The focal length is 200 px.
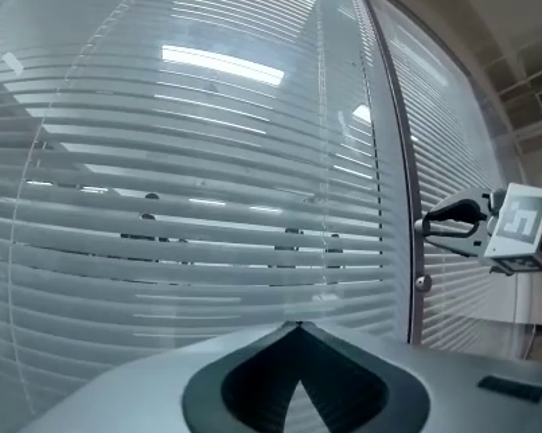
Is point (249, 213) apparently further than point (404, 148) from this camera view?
No

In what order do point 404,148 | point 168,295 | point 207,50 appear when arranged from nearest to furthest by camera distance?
point 168,295 < point 207,50 < point 404,148

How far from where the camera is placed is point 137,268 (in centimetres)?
16.6

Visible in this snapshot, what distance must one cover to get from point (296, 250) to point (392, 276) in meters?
0.17

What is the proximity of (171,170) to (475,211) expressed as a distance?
0.41 metres

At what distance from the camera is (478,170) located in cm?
48.7

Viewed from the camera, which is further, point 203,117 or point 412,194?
point 412,194

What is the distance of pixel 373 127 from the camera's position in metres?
0.32

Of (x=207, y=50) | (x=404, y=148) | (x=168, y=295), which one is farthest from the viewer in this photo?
(x=404, y=148)

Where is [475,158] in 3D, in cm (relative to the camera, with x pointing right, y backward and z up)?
(71.1, -49.8, 22.4)

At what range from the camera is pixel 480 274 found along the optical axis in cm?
39.4

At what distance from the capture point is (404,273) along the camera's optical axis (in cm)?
27.9

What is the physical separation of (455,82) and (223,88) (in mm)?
1028

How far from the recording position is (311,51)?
301 millimetres

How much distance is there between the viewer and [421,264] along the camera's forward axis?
28.2 cm

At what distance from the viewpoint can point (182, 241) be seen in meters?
0.18

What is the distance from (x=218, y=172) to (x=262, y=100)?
0.12m

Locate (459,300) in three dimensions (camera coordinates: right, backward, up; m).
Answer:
(0.438, -0.334, -0.196)

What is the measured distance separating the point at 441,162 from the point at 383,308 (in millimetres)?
393

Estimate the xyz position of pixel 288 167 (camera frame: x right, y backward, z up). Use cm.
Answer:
(2.0, -24.2, 6.0)

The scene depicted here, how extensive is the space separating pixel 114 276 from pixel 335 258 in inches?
9.22

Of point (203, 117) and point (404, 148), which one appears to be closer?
point (203, 117)

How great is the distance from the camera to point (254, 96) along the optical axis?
249 millimetres
